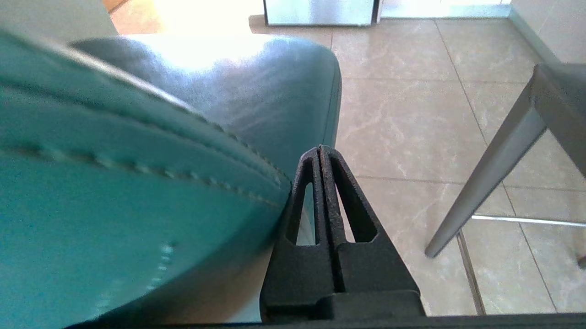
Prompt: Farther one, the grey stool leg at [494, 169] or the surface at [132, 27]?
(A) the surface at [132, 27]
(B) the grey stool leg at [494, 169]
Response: A

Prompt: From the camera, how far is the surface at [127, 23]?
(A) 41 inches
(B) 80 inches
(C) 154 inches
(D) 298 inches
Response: B

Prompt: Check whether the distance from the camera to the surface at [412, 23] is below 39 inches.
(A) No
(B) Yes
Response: A

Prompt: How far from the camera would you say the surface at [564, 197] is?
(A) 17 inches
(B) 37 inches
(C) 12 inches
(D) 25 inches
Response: B

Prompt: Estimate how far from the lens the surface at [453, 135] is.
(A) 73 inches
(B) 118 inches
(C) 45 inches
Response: C

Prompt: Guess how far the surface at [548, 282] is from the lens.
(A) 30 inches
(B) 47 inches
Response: A

